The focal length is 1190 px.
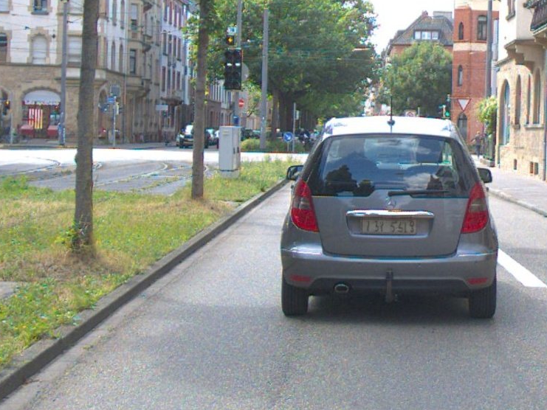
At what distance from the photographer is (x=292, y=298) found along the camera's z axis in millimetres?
9387

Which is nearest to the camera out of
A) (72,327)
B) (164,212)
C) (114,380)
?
(114,380)

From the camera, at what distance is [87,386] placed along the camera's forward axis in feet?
23.7

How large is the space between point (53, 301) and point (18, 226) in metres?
7.38

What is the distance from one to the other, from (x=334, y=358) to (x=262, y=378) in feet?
2.50

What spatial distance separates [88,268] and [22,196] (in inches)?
508

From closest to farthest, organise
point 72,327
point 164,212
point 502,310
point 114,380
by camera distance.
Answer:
point 114,380 < point 72,327 < point 502,310 < point 164,212

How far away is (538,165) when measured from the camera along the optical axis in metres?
41.6

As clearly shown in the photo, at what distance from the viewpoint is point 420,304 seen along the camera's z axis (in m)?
9.77

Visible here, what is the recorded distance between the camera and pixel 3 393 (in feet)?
22.7

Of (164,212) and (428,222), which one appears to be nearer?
(428,222)

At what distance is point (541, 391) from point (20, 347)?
127 inches

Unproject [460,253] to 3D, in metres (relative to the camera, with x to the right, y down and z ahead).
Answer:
(1.42, 0.35, 9.02)

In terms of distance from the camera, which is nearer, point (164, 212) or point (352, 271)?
point (352, 271)

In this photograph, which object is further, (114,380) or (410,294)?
(410,294)

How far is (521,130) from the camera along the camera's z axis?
45.6 meters

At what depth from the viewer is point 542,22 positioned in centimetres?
3555

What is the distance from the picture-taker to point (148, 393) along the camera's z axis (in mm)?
7060

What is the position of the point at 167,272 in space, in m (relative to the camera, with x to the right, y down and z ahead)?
(-1.10, 0.67, 12.76)

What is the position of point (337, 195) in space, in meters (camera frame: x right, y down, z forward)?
(0.49, -0.06, 9.14)

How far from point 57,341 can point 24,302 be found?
1346 millimetres

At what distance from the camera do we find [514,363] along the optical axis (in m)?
7.66

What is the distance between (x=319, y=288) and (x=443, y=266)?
0.95m
